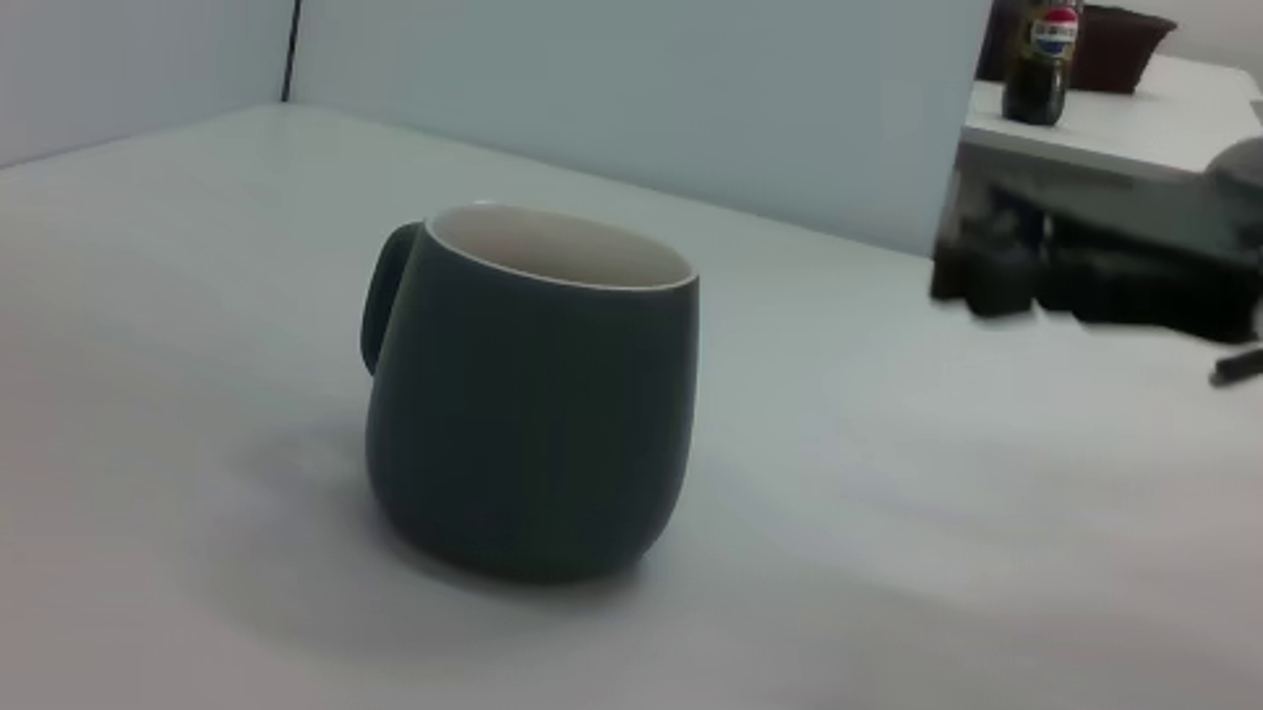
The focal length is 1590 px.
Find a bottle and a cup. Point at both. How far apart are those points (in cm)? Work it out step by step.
Bottle: at (1042, 50), depth ~ 167.8 cm
Cup: at (536, 390), depth ~ 42.6 cm
Gap in the image plane ~ 61.9 cm
Depth gap = 167.8 - 42.6 = 125.2 cm
Total distance = sqrt(gap in the image plane**2 + depth gap**2) = sqrt(61.9**2 + 125.2**2) = 139.7 cm
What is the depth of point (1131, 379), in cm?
69.5
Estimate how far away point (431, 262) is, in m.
0.44
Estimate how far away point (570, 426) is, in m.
0.43
